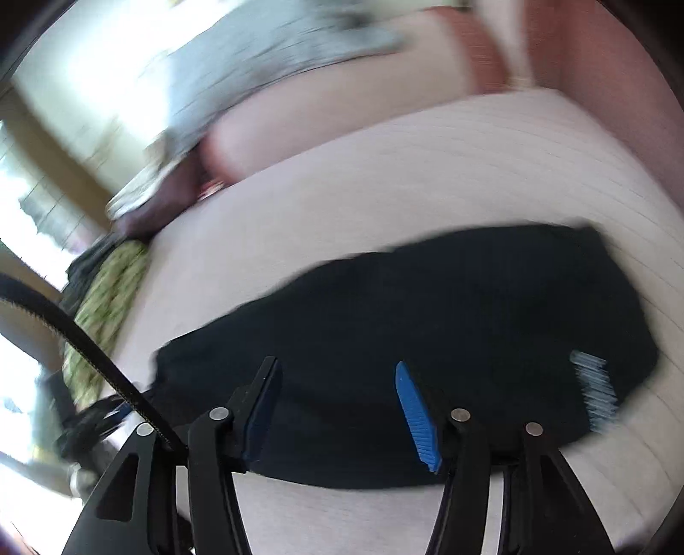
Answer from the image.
Question: Work out how far the pants at <427, 324> is from the camera's viewpoint.
Options: 17cm | 36cm | 25cm
Answer: 17cm

Question: What's the distance to pixel <249, 433> from the camera position?
Options: 4cm | 7cm
Answer: 7cm

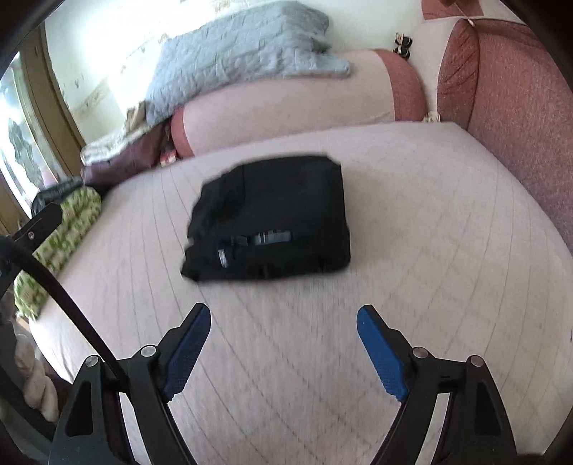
Question: Work out how far the pink bolster at <287, 114> is from the camera's viewpoint.
Options: 253cm | 52cm | 88cm | 149cm
Answer: 52cm

Question: What's the distance to the pale pink quilted cushion at <430, 250> from the camera position?
Options: 20cm | 12cm | 7cm
Answer: 20cm

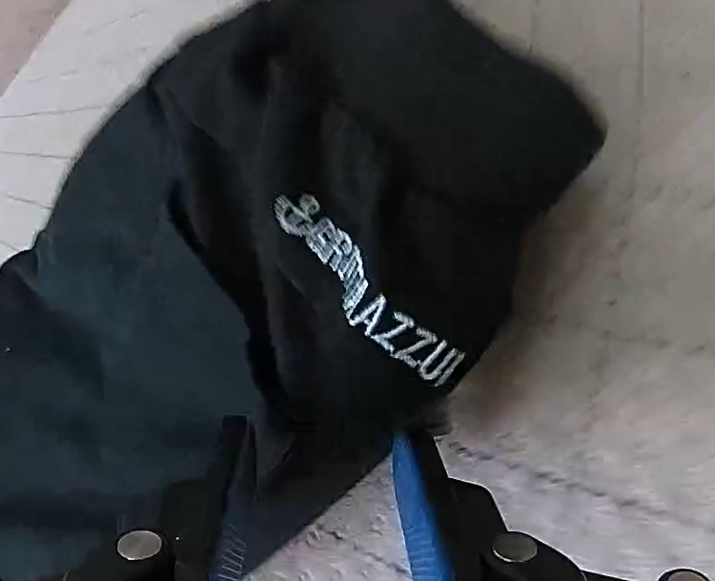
Question: Work out how far pixel <616, 129> is from the camera's viewpoint.
Options: 14cm | 7cm
Answer: 14cm

Question: What's the distance to pixel <564, 220> from the camera position?
Options: 26cm | 51cm | 14cm
Answer: 14cm

